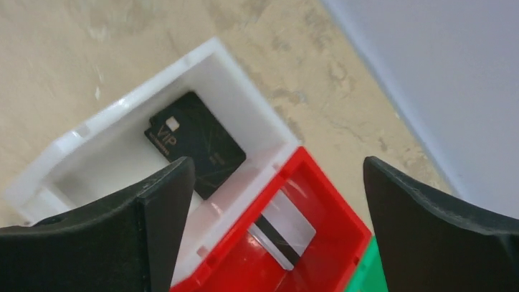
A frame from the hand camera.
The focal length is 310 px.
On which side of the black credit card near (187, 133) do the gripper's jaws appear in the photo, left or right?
right
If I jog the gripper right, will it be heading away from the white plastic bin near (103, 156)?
Yes.
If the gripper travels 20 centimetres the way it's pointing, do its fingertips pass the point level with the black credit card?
Yes.
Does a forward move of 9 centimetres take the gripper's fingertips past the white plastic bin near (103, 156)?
Yes.
